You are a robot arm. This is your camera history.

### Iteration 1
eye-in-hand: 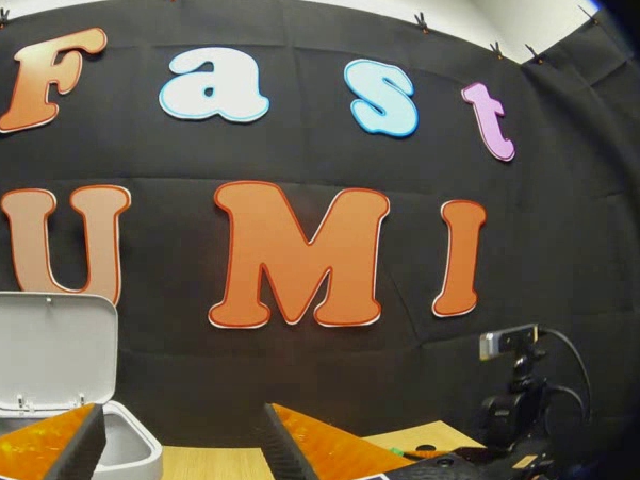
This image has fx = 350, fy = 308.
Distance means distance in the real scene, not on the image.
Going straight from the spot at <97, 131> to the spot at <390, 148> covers 0.716 meters.

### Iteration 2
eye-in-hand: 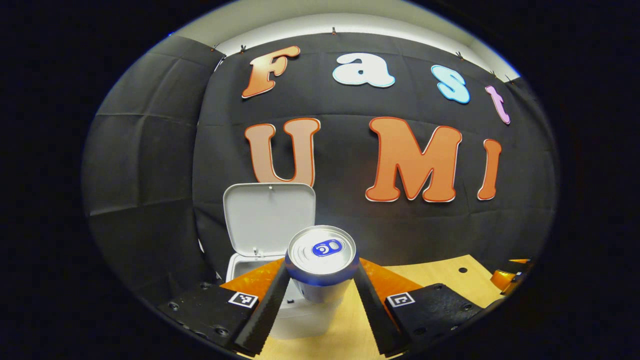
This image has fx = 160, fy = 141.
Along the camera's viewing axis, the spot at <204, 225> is 0.663 meters out.
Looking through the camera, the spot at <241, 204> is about 0.319 meters away.

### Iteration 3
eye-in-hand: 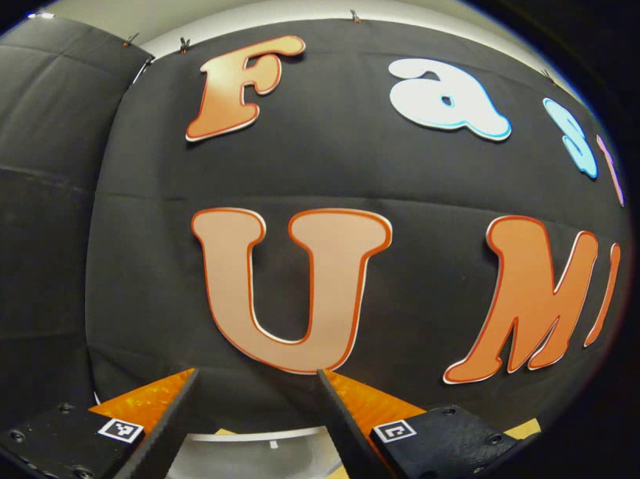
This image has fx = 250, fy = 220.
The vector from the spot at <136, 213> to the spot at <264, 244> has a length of 0.327 meters.

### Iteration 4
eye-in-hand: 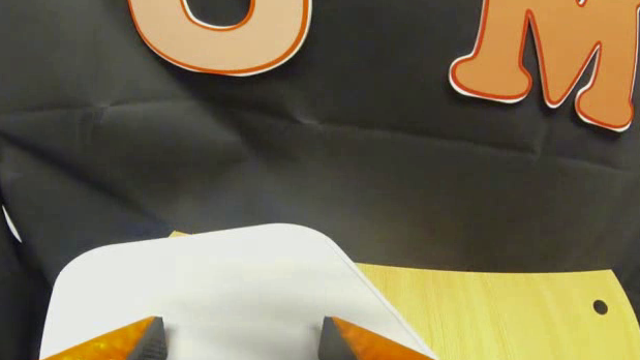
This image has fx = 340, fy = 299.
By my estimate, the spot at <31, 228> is 0.534 meters from the camera.
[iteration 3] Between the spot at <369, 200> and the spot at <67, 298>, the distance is 0.704 meters.
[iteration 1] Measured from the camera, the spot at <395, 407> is 0.835 meters away.
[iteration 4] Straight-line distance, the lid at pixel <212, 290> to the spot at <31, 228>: 0.661 meters.
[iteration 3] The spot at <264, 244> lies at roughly 0.416 meters from the camera.
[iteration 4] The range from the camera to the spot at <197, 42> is 0.409 meters.
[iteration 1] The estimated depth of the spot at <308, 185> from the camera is 0.733 meters.
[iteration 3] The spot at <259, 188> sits 0.431 meters from the camera.
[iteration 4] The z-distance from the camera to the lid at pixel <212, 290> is 0.208 meters.
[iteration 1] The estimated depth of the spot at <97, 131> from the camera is 0.627 meters.
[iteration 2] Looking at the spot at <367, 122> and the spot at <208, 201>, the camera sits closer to the spot at <367, 122>.
